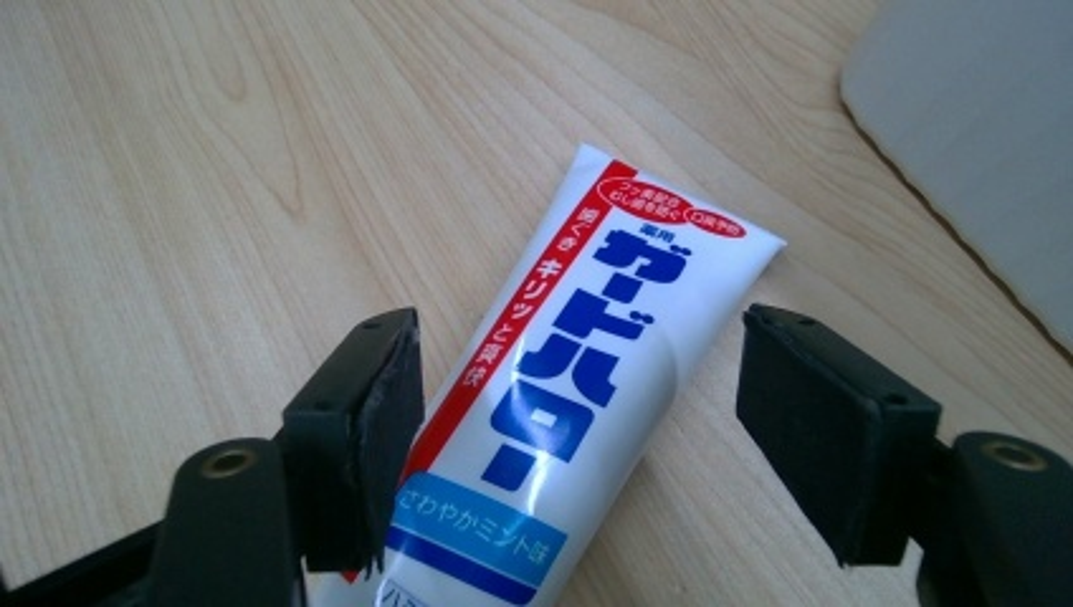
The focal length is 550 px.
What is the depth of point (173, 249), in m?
0.154
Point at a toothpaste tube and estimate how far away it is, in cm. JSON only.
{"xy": [641, 261], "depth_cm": 13.1}
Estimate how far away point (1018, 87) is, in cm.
12.3
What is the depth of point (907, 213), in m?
0.160
